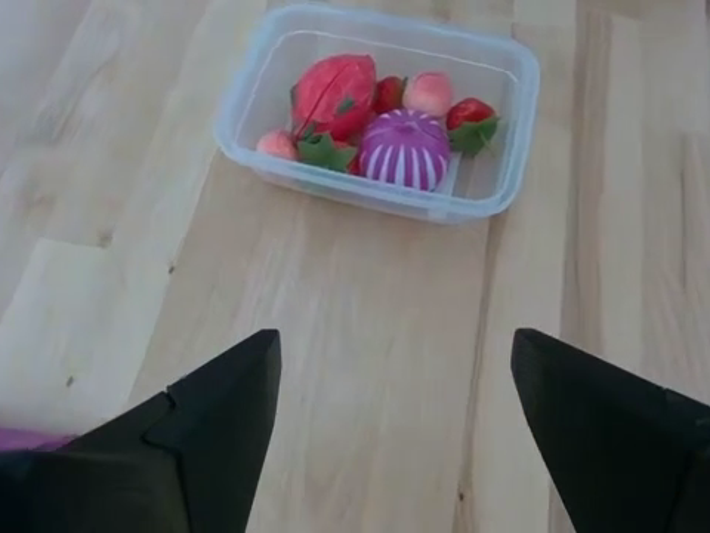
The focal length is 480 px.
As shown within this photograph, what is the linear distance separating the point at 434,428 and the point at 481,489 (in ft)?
0.125

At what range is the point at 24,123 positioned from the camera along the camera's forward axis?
0.341m

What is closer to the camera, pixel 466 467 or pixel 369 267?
pixel 466 467

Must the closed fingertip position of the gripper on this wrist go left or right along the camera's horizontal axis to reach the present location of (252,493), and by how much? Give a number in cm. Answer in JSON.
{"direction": "left", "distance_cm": 2.9}

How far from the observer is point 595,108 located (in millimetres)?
331

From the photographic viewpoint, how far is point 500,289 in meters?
0.286

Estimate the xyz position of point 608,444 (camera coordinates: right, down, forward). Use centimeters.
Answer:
(3.8, 2.7, 7.1)

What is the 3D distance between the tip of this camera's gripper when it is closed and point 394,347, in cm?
16.8

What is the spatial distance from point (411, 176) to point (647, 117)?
185mm

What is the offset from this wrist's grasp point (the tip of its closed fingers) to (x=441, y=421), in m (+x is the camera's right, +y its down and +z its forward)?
(0.037, 0.064, 0.150)

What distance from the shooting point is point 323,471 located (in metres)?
0.252

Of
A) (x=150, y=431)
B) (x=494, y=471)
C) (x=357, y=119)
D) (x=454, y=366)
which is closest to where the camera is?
(x=150, y=431)

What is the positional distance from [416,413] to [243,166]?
0.193m

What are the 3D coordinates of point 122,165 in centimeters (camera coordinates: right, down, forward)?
(-15.9, -6.9, 32.6)

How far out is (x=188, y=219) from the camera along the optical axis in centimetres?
30.9

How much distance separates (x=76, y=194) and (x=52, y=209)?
0.018m

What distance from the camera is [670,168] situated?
1.025 feet

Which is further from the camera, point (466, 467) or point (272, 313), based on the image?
point (272, 313)

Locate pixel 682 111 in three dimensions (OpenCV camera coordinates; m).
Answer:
(0.227, -0.107, 0.328)

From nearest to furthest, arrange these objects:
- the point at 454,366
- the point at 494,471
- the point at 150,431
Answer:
the point at 150,431
the point at 494,471
the point at 454,366

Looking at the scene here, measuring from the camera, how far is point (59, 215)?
313mm

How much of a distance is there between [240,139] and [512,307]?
0.189 m

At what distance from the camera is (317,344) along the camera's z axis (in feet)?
0.910

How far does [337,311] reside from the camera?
0.284m

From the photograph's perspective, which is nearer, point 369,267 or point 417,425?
point 417,425

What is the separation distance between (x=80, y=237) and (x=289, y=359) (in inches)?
6.28

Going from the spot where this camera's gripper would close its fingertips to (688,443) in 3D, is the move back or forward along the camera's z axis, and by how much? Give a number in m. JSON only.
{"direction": "back", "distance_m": 0.052}
